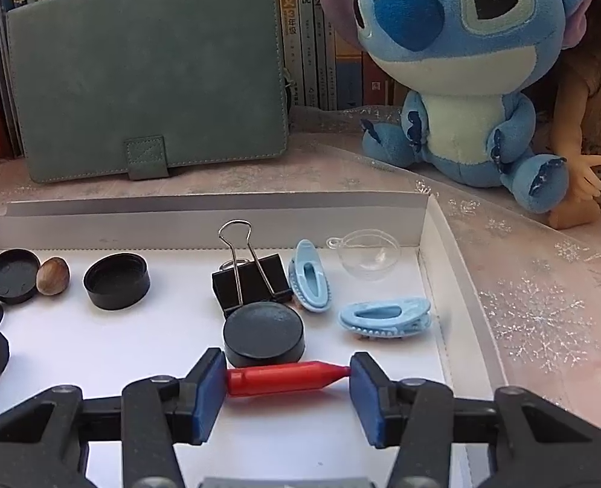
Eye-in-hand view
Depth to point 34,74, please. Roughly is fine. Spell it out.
eleven inches
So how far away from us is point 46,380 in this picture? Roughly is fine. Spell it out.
seven inches
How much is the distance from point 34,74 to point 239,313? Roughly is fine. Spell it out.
ten inches
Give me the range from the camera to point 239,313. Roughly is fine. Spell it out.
seven inches
